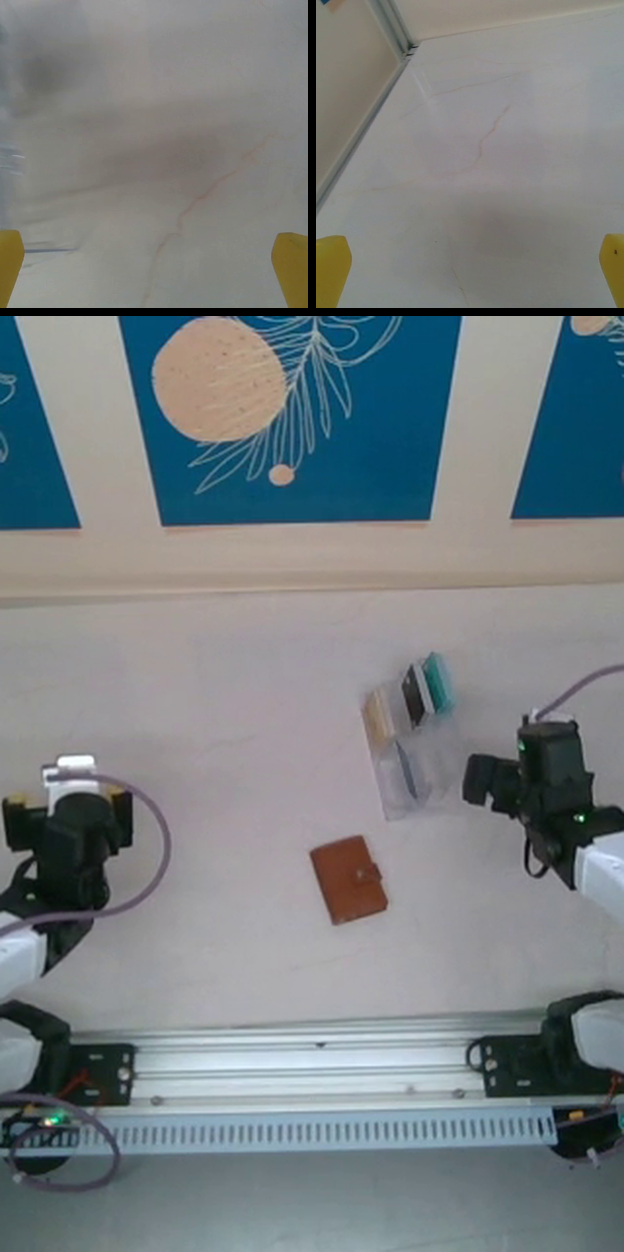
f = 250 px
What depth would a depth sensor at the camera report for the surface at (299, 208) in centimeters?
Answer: 19.9
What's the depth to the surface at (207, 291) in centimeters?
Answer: 18.1
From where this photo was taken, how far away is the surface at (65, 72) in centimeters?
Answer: 25.0
